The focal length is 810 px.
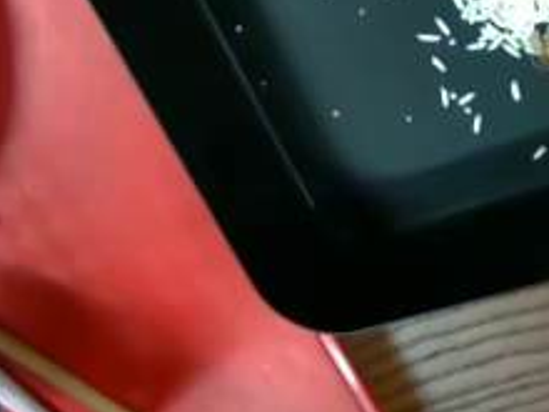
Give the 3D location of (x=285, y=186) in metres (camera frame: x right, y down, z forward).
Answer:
(0.005, -0.007, 0.282)

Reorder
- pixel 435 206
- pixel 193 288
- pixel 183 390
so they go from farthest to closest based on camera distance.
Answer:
1. pixel 183 390
2. pixel 193 288
3. pixel 435 206

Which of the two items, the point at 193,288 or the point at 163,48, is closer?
the point at 163,48

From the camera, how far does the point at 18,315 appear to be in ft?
1.20

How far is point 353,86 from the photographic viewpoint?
260mm

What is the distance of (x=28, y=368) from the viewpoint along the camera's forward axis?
37.5cm

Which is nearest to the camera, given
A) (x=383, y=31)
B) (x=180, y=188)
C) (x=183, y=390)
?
(x=383, y=31)

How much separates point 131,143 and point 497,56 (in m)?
0.14

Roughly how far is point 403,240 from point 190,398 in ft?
0.42

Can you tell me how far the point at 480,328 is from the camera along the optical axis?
11.55 inches

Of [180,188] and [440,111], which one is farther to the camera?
[180,188]

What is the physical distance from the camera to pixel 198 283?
32.3 centimetres

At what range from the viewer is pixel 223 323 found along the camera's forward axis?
329 mm

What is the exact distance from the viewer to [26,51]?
0.30 meters

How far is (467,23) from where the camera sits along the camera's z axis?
23.6cm

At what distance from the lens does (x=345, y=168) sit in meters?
0.28

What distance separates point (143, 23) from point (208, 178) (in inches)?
2.00

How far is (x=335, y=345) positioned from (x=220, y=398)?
70mm

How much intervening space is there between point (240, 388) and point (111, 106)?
127mm

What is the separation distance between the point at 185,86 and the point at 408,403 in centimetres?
15.4

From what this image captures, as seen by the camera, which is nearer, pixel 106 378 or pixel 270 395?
pixel 270 395

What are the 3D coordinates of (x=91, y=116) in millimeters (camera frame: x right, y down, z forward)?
(-65, -33, 301)

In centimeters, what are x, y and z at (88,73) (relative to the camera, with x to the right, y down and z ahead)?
(-6.4, -4.7, 29.3)
